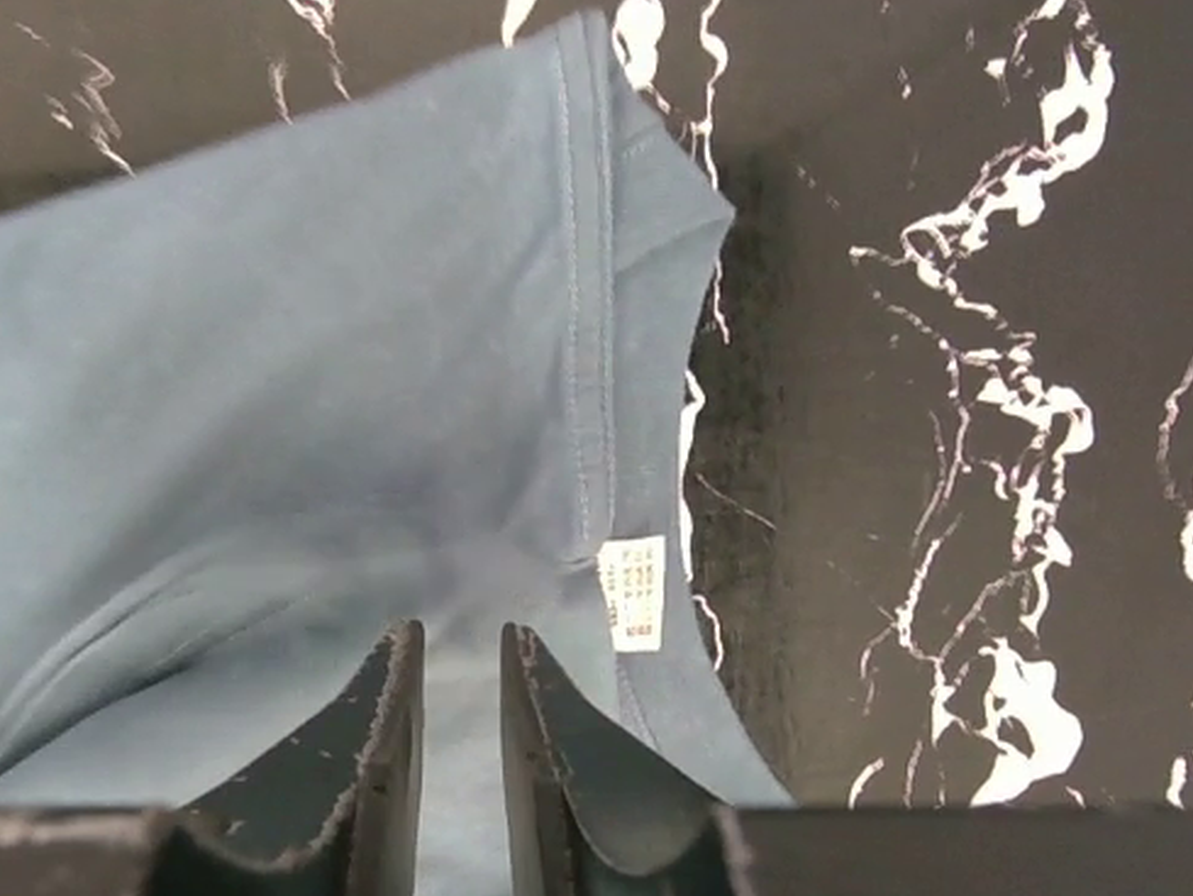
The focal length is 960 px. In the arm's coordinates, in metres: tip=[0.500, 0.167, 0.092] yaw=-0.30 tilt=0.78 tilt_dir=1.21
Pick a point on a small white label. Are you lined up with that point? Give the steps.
Small white label: at (633, 567)
Where the gripper would land, going straight down: (445, 578)
Error right in the picture ≈ 0.044 m
Error up in the picture ≈ 0.002 m
Picture right, in the arm's axes = (cos(yaw), sin(yaw)) = (cos(-0.30), sin(-0.30)) = (0.955, -0.296)
Picture up, in the arm's axes = (-sin(yaw), cos(yaw)) = (0.296, 0.955)
Move = error right * picture right + error up * picture up = 0.044 * (0.955, -0.296) + 0.002 * (0.296, 0.955) = (0.043, -0.011) m
New position = tip + move = (0.500, 0.167) + (0.043, -0.011) = (0.543, 0.156) m
Length of the move = sqrt(0.043^2 + (-0.011)^2) = 0.044 m
Lined up (within 0.02 m)? 0.044 >= 0.02, so no
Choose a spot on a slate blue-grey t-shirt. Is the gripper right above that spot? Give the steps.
Slate blue-grey t-shirt: at (67, 489)
Where the gripper would land, going straight down: (445, 578)
Error right in the picture ≈ -0.084 m
Error up in the picture ≈ 0.022 m
Picture right, in the arm's axes = (cos(yaw), sin(yaw)) = (cos(-0.30), sin(-0.30)) = (0.955, -0.296)
Picture up, in the arm's axes = (-sin(yaw), cos(yaw)) = (0.296, 0.955)
Move = error right * picture right + error up * picture up = -0.084 * (0.955, -0.296) + 0.022 * (0.296, 0.955) = (-0.074, 0.046) m
New position = tip + move = (0.500, 0.167) + (-0.074, 0.046) = (0.426, 0.213) m
Length of the move = sqrt((-0.074)^2 + 0.046^2) = 0.087 m
Lined up (within 0.02 m)? 0.087 >= 0.02, so no
